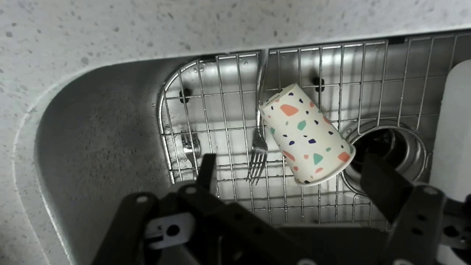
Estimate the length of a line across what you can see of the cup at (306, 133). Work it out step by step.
Physical span ≈ 6.7 cm
Edges: (281, 151), (327, 119)
Apparent span = sqrt((327 - 281)^2 + (151 - 119)^2) = 56 px
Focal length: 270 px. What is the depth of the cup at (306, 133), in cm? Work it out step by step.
Depth = focal length * physical span / apparent span = 270 * 6.7 / 56 = 32.3 cm
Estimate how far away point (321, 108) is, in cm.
38.7
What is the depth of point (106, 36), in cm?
14.7
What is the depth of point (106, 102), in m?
0.285
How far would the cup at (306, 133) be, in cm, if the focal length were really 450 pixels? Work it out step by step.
Depth = focal length * physical span / apparent span = 450 * 6.7 / 56 = 53.8 cm
